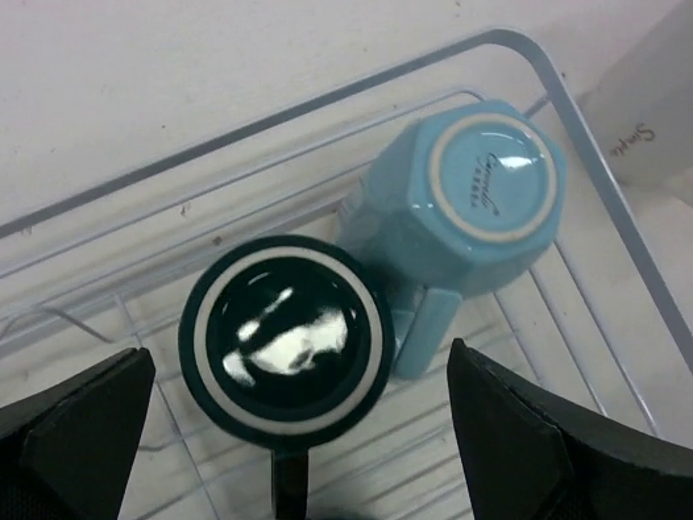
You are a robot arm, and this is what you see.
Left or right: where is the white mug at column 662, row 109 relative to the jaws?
right

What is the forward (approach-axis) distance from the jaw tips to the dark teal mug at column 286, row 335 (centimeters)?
about 3.7 centimeters

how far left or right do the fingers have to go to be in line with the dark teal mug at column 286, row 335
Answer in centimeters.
left 0.5 centimeters

